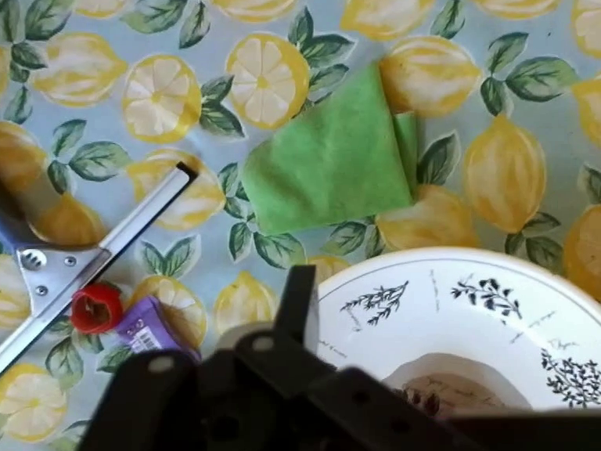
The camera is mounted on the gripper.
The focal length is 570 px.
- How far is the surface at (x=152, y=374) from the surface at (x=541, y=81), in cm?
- approximately 43 centimetres
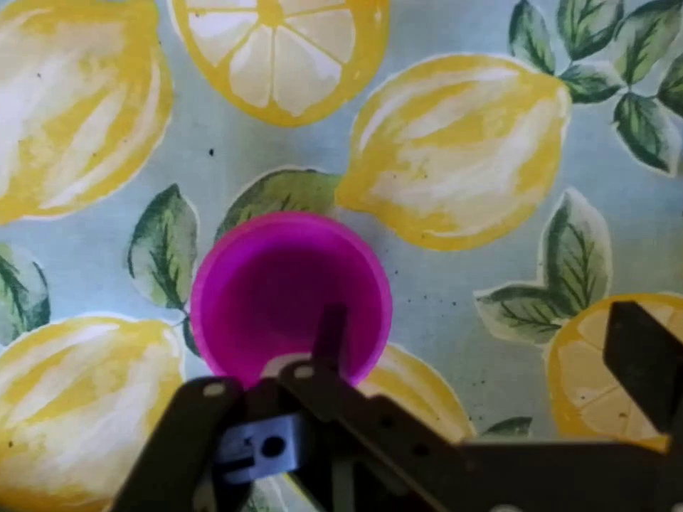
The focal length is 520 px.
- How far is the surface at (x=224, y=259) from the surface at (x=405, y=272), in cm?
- approximately 7 centimetres
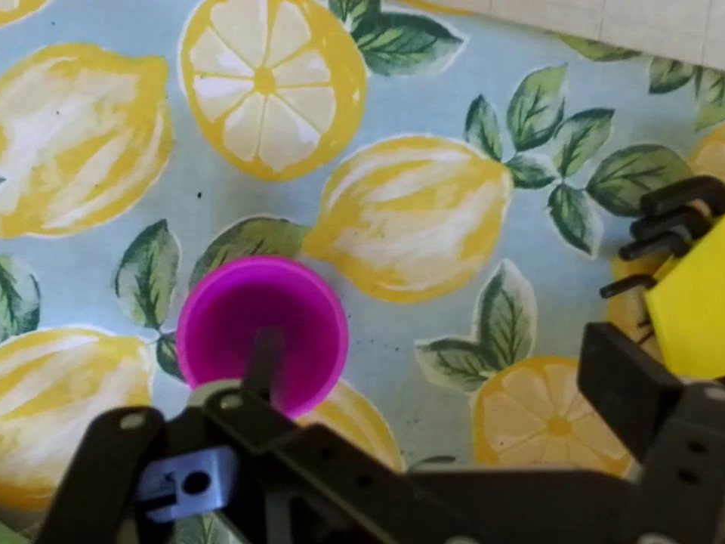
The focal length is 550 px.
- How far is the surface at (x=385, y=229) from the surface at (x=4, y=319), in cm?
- approximately 15 centimetres
